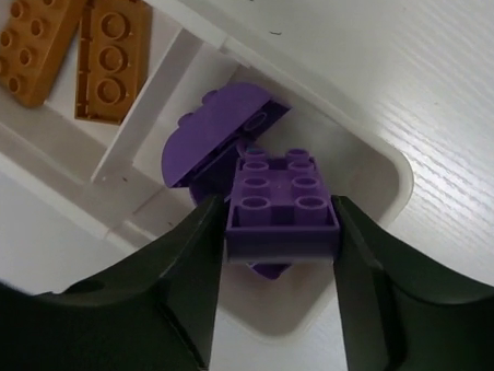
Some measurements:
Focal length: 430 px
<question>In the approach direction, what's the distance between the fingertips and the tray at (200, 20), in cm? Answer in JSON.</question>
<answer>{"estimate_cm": 5.6}</answer>
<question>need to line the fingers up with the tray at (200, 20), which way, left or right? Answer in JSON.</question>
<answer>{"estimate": "left"}</answer>
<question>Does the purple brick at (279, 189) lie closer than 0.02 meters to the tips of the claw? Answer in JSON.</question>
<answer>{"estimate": true}</answer>
